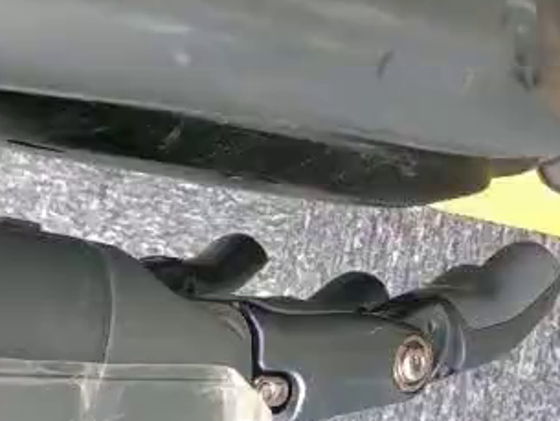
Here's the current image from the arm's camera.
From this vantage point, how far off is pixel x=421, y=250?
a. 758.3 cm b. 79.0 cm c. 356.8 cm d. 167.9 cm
b
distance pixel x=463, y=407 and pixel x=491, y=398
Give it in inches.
1.1 in
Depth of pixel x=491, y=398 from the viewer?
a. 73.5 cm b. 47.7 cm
a
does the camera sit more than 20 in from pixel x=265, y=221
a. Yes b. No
a
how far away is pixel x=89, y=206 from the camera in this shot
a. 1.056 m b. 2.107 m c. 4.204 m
a
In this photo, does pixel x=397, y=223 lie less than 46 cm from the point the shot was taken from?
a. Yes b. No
b
